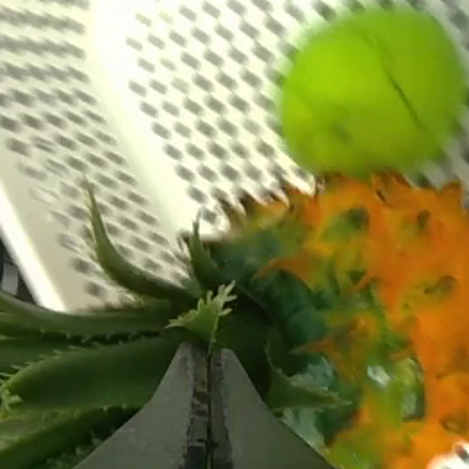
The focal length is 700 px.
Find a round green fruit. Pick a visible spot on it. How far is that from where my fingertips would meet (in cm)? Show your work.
Where the fingertips would meet: at (209, 364), depth ≈ 14.9 cm
Round green fruit: at (371, 88), depth ≈ 23.2 cm
Ahead = object depth - fingertip depth = 23.2 - 14.9 = 8.3 cm
Right of the fingertips ≈ 5.3 cm
Down from the fingertips ≈ -8.1 cm
Total distance = sqrt(ahead^2 + right^2 + down^2) = sqrt(8.3^2 + 5.3^2 + (-8.1)^2) = 12.8 cm
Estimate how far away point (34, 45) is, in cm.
30.6
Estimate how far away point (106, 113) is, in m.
0.337
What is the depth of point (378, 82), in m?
0.232
